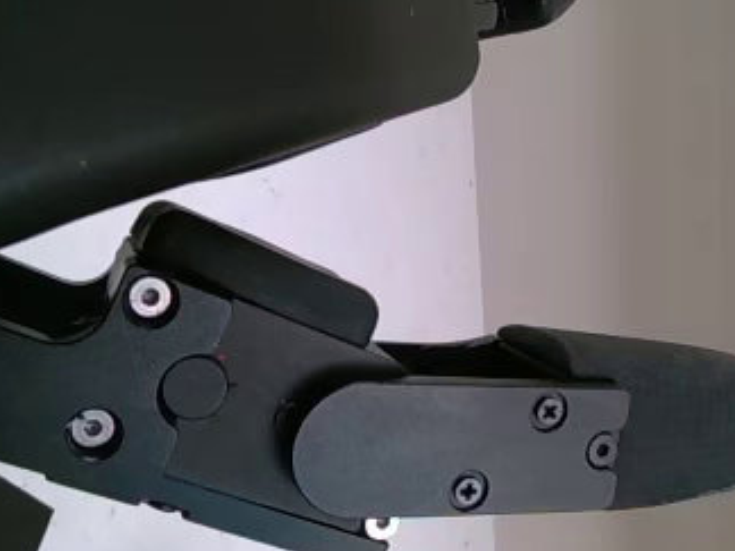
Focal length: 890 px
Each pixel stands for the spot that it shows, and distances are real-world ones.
I'd like to know the distance between the point at (624,30) and the point at (606,214). Reply in plain English.
Around 119 mm.

Kindly provide the distance between the point at (729,39) and the point at (720,44). Reply in plain English.
My estimate is 6 mm.

Give the depth of the point at (729,39) relative to the camera. Reply in plain English.
I'd say 533 mm.

For this image, determine the depth of the point at (720,44). Reply in plain English.
537 mm from the camera.

how far away is the point at (559,270) from the point at (436,180)
Reply in plain English.
They're about 123 mm apart.

Tell me how far into the scene the point at (624,30) sits, measured from the camera. Reply in plain English.
About 557 mm.

Is the point at (559,270) more distant from the camera than 330 mm?
Yes

